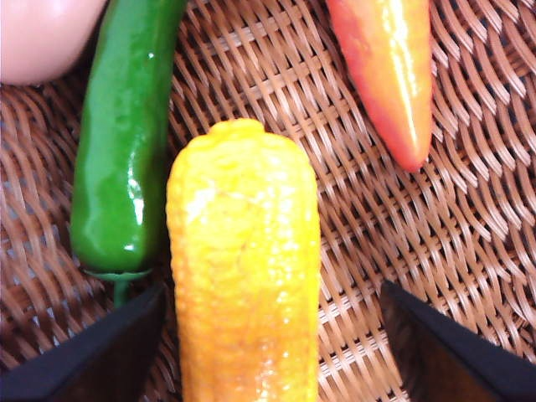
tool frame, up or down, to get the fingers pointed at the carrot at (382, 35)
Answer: In the gripper's frame, the vertical direction toward the carrot at (382, 35) is up.
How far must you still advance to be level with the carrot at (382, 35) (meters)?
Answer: Close to 0.033 m.
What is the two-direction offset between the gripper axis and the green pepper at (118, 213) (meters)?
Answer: Move 0.051 m to the left and 0.024 m up.
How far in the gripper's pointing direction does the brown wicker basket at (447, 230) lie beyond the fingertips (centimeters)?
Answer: It's 3.5 cm.
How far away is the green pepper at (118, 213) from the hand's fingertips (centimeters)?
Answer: Estimated at 5.7 cm.
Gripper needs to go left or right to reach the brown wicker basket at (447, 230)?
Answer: Hmm, right.
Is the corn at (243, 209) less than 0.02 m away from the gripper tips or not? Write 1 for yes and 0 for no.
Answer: 0
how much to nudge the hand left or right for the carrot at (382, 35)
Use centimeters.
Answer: That's 3.5 cm to the right.
